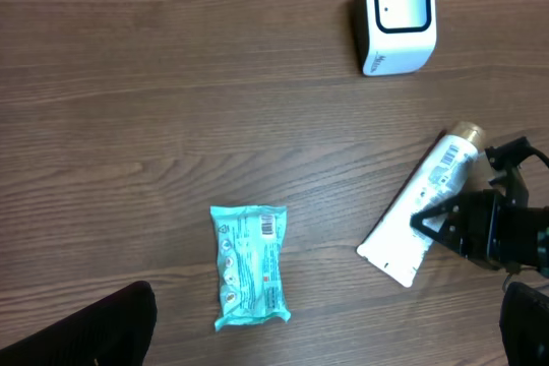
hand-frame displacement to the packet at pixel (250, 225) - 3.2 in left, 5.1 in down and 9.4 in forward
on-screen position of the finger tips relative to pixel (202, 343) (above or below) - above
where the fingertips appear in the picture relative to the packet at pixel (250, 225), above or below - below
